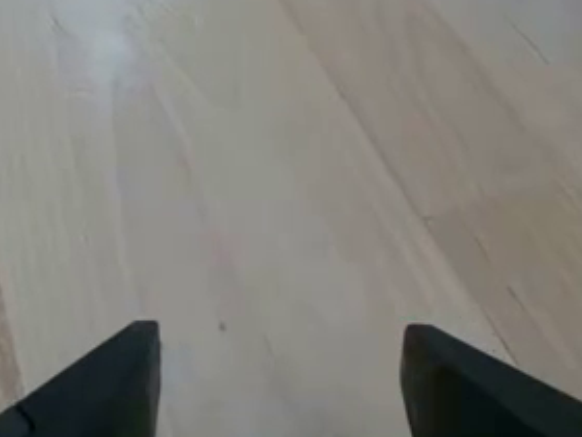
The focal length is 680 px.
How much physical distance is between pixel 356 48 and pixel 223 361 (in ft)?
0.341

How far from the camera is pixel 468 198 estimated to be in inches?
6.68

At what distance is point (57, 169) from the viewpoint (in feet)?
0.499

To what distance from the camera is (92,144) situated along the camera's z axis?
0.519 feet

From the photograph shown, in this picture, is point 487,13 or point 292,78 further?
point 487,13

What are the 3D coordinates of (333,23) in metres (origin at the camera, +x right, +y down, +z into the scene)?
(0.012, -0.056, 0.200)

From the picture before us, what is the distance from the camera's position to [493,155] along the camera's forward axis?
0.180 meters

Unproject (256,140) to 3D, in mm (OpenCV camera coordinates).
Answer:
(-9, -19, 168)

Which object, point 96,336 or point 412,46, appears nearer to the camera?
point 96,336

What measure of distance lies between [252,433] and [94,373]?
51mm

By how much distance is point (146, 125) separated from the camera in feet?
0.540

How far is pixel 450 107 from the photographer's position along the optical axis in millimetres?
188

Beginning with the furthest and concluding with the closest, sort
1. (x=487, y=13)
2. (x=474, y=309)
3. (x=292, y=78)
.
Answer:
1. (x=487, y=13)
2. (x=292, y=78)
3. (x=474, y=309)

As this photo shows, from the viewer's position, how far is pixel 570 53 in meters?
0.211

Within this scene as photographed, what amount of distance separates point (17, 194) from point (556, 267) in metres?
0.124

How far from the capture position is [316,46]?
0.635ft

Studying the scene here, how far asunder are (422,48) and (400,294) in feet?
0.277

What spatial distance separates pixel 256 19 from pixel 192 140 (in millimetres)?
51

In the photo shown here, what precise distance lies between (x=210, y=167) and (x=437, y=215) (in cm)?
5.5

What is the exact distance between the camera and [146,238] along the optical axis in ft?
0.477

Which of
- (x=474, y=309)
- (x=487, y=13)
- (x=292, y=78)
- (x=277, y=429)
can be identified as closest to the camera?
(x=277, y=429)

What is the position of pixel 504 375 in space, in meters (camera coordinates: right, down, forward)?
(0.027, 0.020, 0.088)
